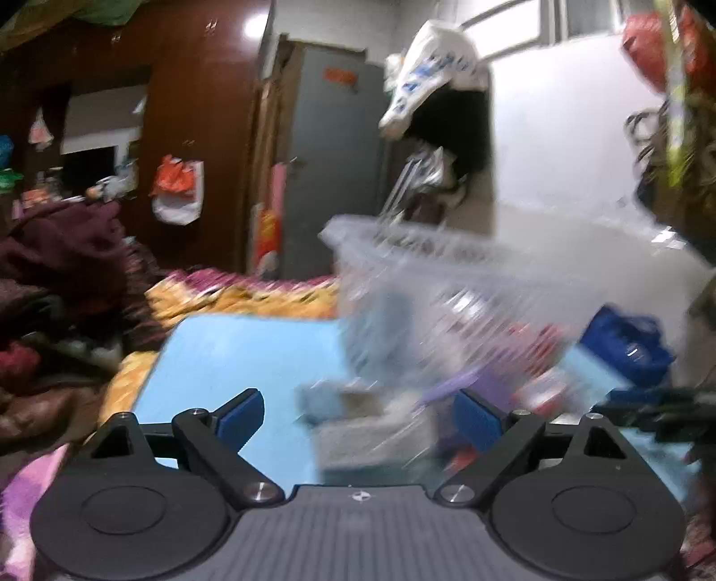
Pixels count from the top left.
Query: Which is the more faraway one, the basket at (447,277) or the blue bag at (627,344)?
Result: blue bag
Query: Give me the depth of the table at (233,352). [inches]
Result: 11.9
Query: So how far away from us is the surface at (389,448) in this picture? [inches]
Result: 7.1
